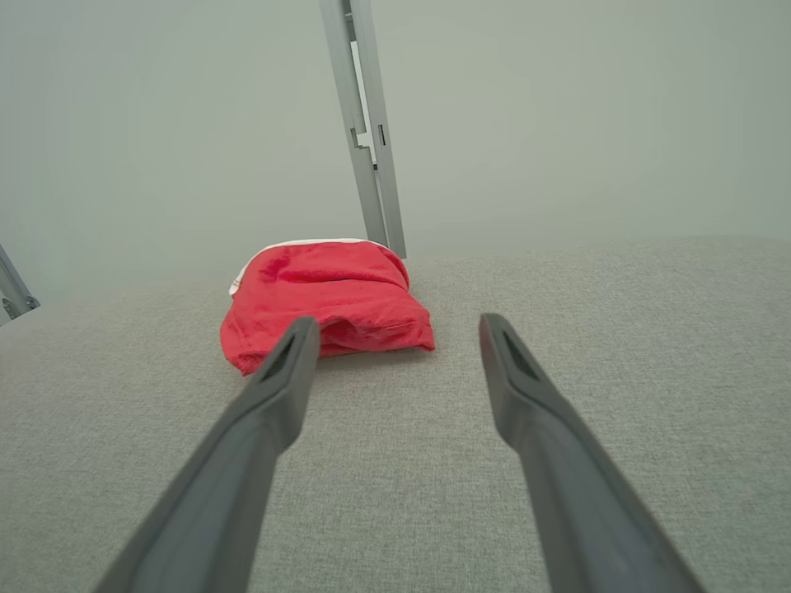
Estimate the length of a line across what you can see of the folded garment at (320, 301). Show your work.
Physical size ≈ 15.3 cm
Edge pixels: (227, 314), (409, 289)
Size in pixels = √((409 - 227)² + (314 - 289)²) = 184 px
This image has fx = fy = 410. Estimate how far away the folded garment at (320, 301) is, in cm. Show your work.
Distance from the camera = focal length × physical size / size in pixels = 410 × 15.3 / 184 = 34.1 cm
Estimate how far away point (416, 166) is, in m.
0.746
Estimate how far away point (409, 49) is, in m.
0.657
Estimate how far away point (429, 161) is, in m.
0.737
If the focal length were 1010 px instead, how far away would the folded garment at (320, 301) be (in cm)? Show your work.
Distance from the camera = focal length × physical size / size in pixels = 1010 × 15.3 / 184 = 84.0 cm
